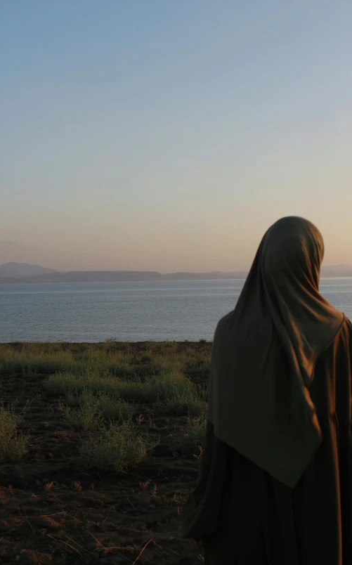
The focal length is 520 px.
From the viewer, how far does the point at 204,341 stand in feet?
72.3

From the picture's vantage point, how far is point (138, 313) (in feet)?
193

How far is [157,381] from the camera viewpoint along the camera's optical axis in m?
9.41

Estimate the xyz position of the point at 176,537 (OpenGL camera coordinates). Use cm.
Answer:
(1, -191, -386)

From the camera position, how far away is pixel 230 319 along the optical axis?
1.81 metres

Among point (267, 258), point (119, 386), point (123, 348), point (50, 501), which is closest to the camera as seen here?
point (267, 258)

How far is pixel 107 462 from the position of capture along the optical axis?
5331 millimetres

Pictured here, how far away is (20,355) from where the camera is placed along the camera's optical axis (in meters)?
13.8

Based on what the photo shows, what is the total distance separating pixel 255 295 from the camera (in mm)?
1829

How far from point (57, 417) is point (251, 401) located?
6.38 m

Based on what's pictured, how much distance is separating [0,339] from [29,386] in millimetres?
22828

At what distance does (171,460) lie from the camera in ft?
18.8

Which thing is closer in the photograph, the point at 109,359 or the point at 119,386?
the point at 119,386

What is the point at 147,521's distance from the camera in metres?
4.17

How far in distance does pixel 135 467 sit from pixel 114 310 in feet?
205

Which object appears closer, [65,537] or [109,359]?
[65,537]

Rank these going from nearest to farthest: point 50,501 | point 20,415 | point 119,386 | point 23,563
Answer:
point 23,563
point 50,501
point 20,415
point 119,386

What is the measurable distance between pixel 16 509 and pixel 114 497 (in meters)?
0.86

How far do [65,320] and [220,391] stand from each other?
50003mm

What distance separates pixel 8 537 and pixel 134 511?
1.05m

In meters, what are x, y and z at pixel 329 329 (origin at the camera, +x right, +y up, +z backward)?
(0.51, -0.16, -1.72)

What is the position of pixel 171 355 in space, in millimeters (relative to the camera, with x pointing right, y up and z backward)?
(-120, -2091, -14843)

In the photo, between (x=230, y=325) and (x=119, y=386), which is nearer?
(x=230, y=325)
